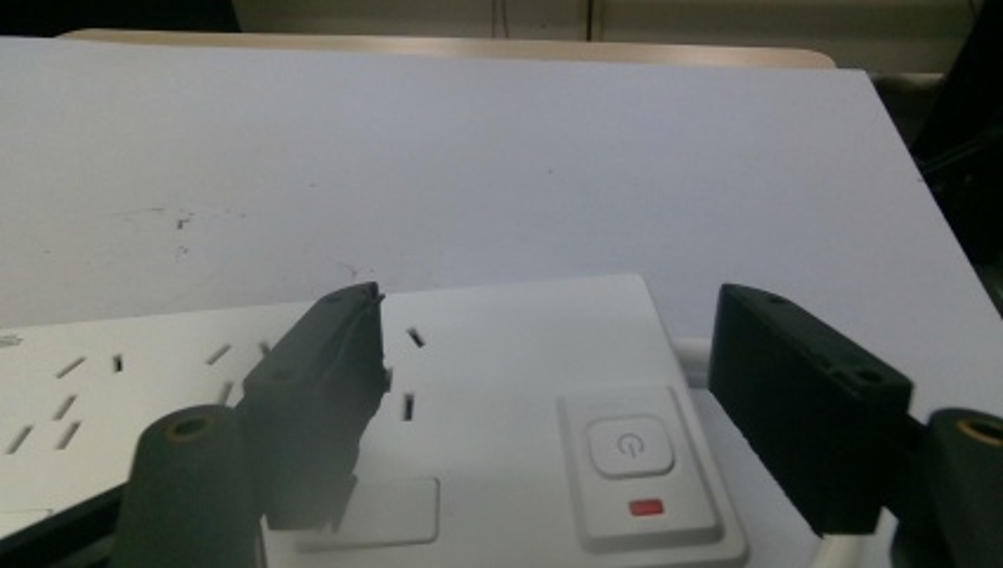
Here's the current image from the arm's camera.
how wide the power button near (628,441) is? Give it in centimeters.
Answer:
Approx. 1.8 cm.
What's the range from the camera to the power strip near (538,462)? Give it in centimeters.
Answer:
Approx. 11.8 cm.
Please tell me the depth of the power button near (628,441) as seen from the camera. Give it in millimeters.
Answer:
Approx. 118 mm.
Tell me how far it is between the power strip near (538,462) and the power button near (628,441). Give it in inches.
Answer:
Approx. 0.8 in.
